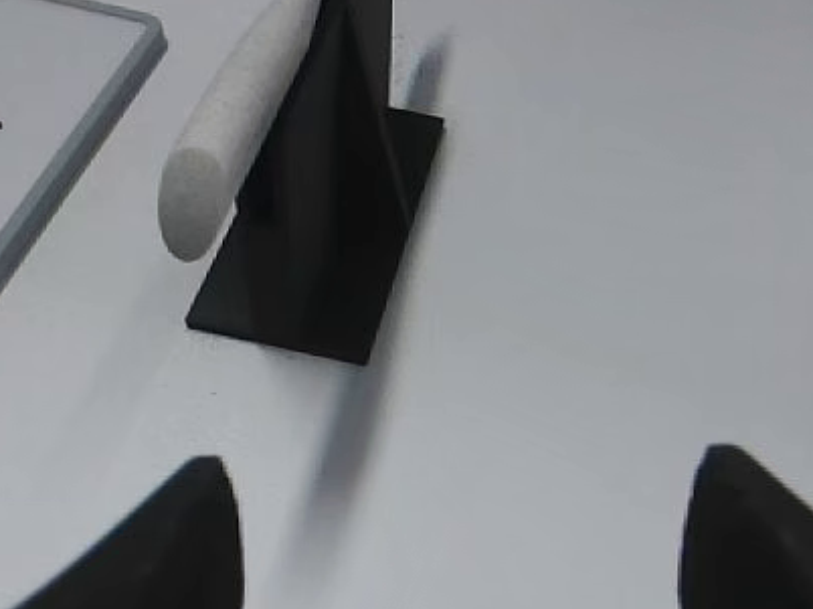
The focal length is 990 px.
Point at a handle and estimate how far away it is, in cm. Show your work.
Location: (243, 106)
Edge pixels: (207, 91), (272, 122)
Size in pixels = √((272 - 207)² + (122 - 91)²) = 72 px
Physical size ≈ 2.1 cm
Distance = focal length · physical size / size in pixels = 990 · 2.1 / 72 = 28.9 cm
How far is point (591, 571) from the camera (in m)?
0.367
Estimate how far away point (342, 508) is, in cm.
37.2
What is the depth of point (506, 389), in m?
0.411
